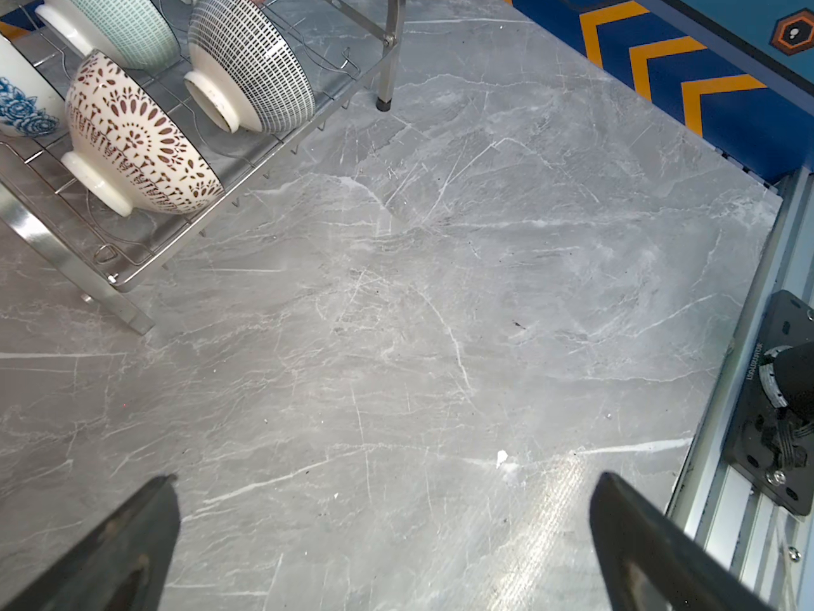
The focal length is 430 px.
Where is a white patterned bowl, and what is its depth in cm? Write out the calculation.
Location: (132, 156)
Edges: (90, 189), (165, 114)
Size in pixels = sqrt((165 - 90)^2 + (189 - 114)^2) = 106 px
Real size: about 6.5 cm
Depth = focal length * real size / size in pixels = 430 * 6.5 / 106 = 26.4 cm
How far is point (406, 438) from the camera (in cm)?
32.3
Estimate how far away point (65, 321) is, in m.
0.317
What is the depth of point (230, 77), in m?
0.294
